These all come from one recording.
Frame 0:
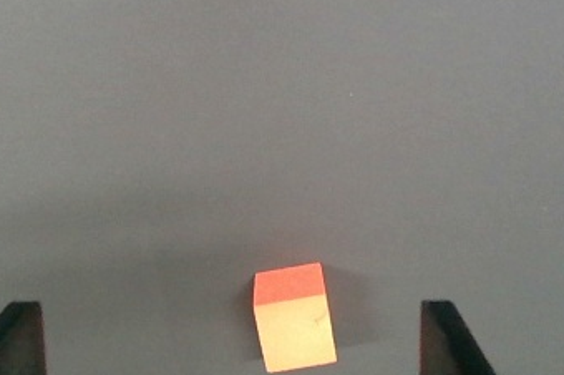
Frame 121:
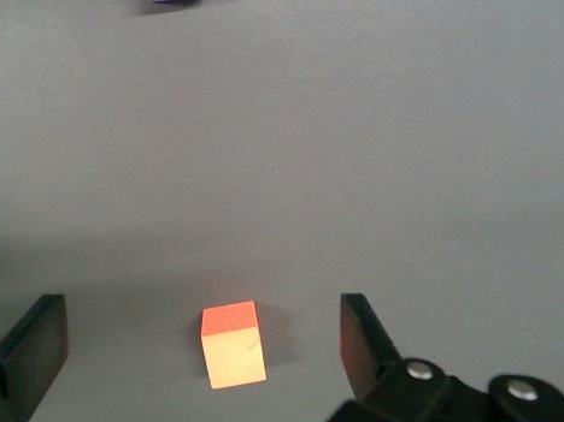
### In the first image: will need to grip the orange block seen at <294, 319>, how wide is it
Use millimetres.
62 mm.

